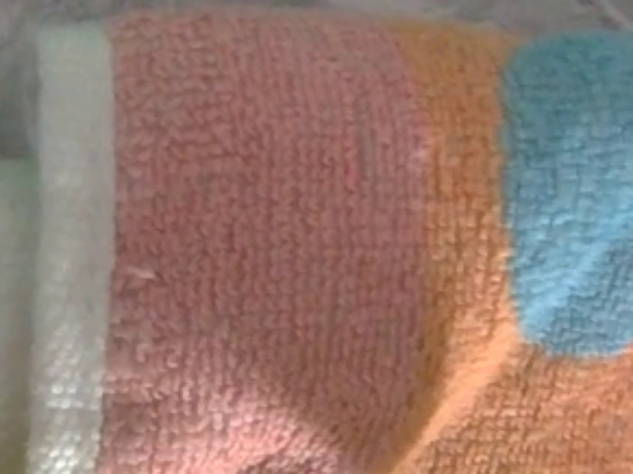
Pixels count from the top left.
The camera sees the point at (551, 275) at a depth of 10 cm.
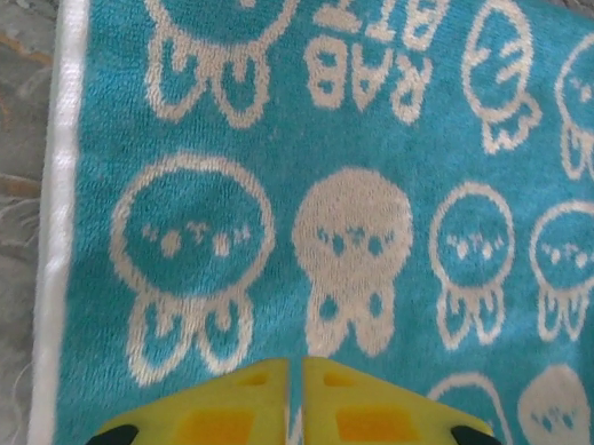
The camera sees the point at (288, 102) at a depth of 15 cm.
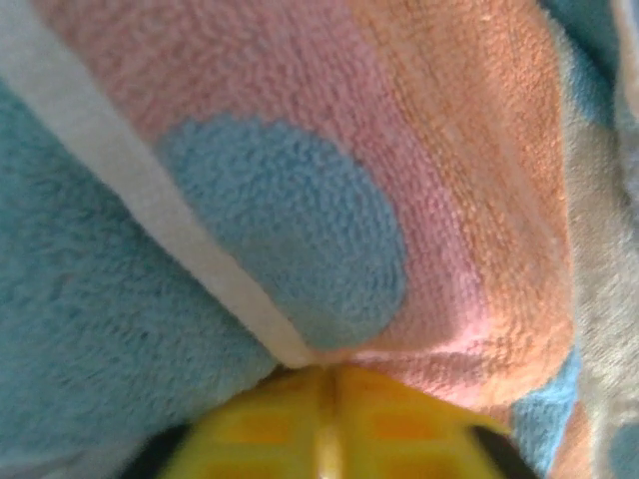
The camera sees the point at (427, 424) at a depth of 7 cm.
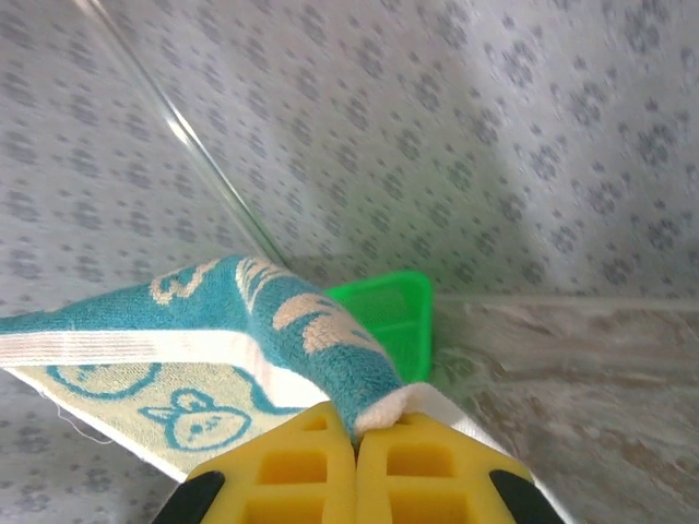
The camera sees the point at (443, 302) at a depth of 77 cm.
